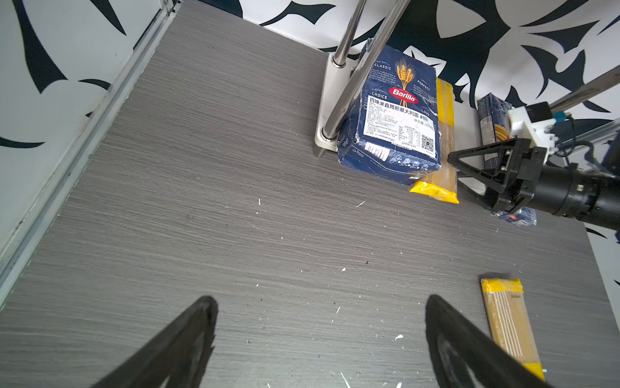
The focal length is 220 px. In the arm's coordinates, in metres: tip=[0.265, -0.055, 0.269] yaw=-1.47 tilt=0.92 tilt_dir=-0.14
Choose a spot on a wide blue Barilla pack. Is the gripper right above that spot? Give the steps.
Wide blue Barilla pack: pixel (388, 138)
Where the gripper would land: (266, 294)
Gap right in the image: about 0.144 m
Gap up in the image: about 0.190 m
Image right, in the arm's axes = (cos(yaw), sin(yaw)) = (cos(-1.47), sin(-1.47)) = (0.101, -0.995)
Image up, in the arm's axes = (-sin(yaw), cos(yaw)) = (0.995, 0.101)
Move = gap right * image right + gap up * image up = 0.144 * (0.101, -0.995) + 0.190 * (0.995, 0.101) = (0.204, -0.124) m
New position = tip + move = (0.265, -0.055) + (0.204, -0.124) = (0.469, -0.179) m
Distance to move = sqrt(0.204^2 + (-0.124)^2) = 0.239 m
Lined up (within 0.02 m)? 0.239 >= 0.02, so no
